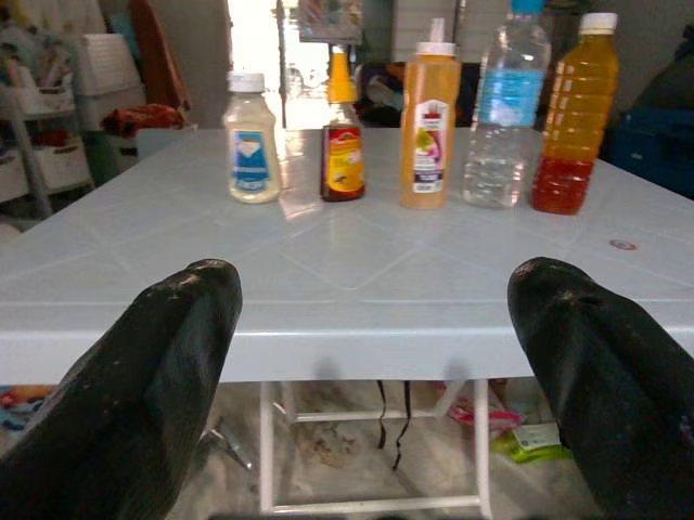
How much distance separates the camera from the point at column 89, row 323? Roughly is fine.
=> 31 cm
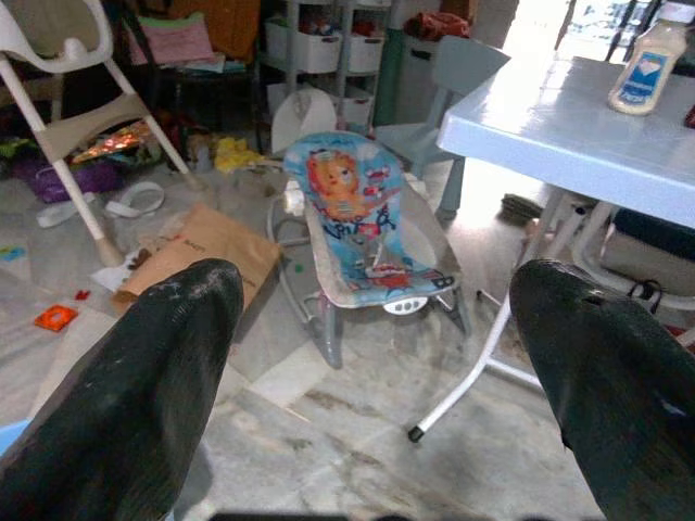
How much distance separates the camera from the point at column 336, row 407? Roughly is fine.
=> 104 cm
